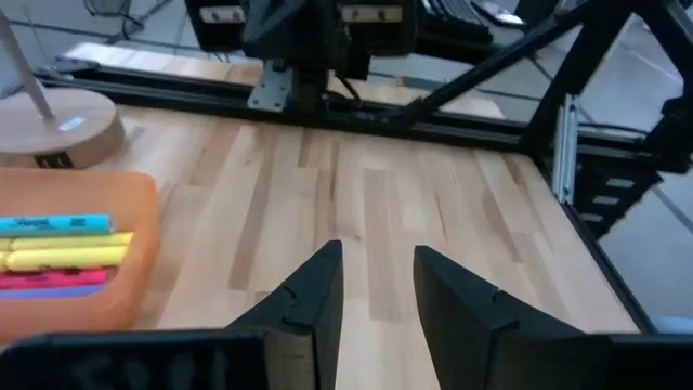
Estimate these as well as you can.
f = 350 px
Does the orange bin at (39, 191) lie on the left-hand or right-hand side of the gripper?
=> left
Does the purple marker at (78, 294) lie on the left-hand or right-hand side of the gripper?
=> left
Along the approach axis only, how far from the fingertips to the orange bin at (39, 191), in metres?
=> 0.212
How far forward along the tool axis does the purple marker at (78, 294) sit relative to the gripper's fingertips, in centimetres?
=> 11.0
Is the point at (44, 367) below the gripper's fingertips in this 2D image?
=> yes
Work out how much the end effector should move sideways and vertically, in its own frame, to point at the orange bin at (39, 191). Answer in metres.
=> 0.304 left / 0.050 down
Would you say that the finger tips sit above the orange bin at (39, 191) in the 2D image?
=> no
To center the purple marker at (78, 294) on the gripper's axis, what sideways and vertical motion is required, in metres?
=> 0.202 left / 0.092 down
